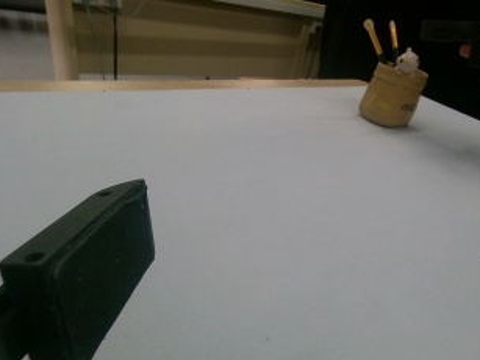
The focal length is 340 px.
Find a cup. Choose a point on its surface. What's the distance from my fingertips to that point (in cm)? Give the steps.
Where the fingertips would meet: pixel (315, 207), depth ≈ 11.2 cm
Cup: pixel (388, 102), depth ≈ 46.3 cm
Forward = object depth - fingertip depth = 46.3 - 11.2 = 35.1 cm
Right of the fingertips ≈ 13.4 cm
Down from the fingertips ≈ -12.2 cm
Total distance = √(forward² + right² + down²) = √(35.1² + 13.4² + (-12.2)²) = 39.5 cm
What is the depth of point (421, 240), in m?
0.262
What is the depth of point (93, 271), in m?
0.065
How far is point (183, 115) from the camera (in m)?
0.371
